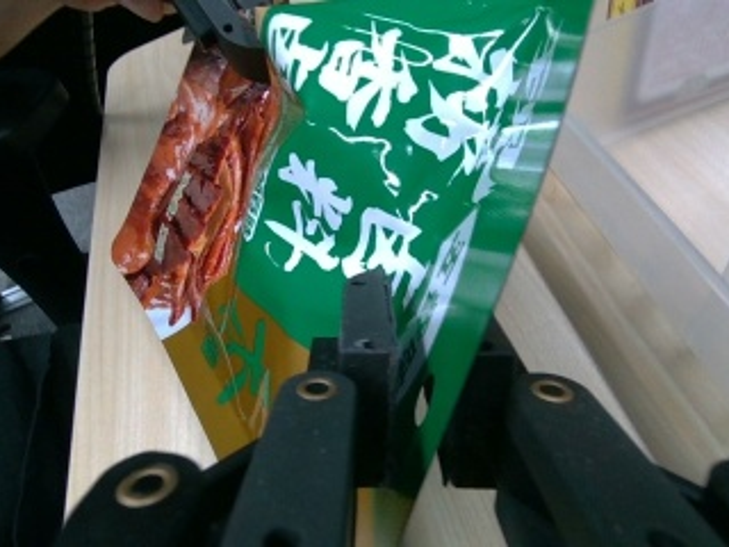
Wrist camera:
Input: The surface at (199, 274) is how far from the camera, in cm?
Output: 20.8 cm
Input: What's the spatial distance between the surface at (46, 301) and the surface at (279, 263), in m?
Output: 0.434 m
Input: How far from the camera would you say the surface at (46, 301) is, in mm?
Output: 479 mm
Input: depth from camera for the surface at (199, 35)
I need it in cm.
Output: 16.0 cm
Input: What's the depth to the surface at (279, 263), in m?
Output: 0.154 m
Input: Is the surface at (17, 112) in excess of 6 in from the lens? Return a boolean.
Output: true
